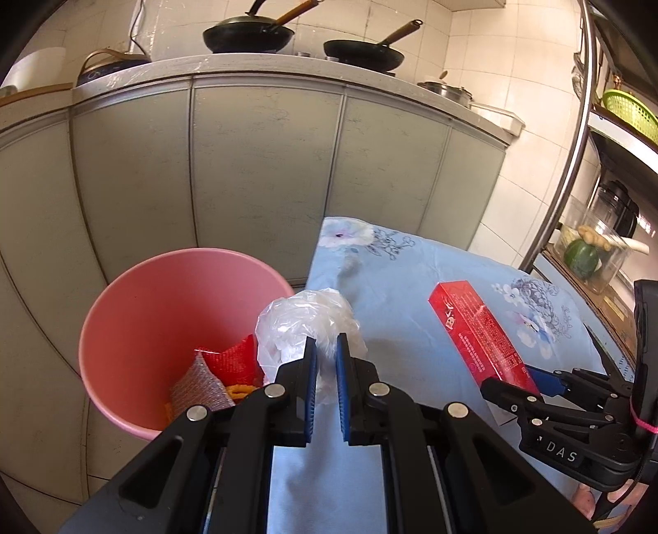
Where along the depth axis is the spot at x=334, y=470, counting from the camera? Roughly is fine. roughly 0.13m
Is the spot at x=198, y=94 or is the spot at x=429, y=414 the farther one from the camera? the spot at x=198, y=94
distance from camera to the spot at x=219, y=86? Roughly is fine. roughly 0.43m
